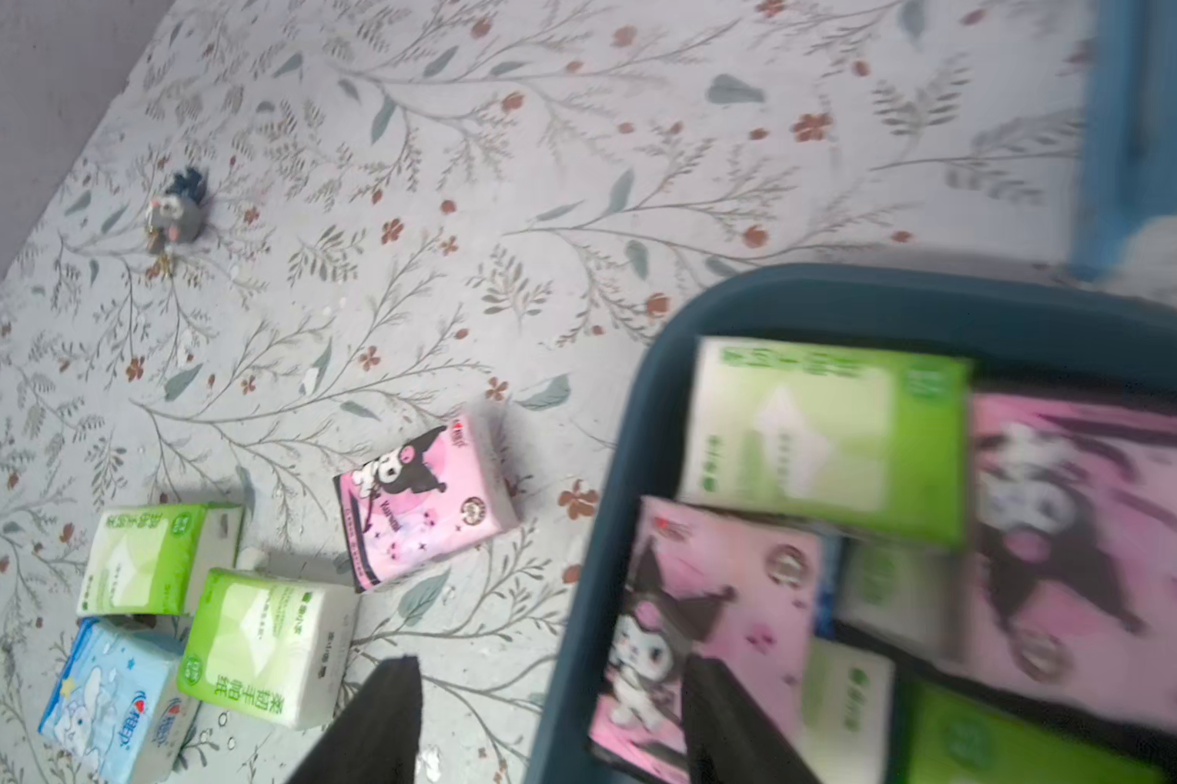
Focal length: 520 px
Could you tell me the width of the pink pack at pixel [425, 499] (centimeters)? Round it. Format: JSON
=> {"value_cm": 5}
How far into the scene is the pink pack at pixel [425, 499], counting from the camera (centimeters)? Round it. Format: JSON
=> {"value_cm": 22}
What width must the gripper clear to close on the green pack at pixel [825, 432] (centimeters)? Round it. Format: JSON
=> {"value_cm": 5}
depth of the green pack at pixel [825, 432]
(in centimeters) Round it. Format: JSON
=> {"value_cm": 15}
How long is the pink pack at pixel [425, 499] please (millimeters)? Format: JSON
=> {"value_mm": 74}
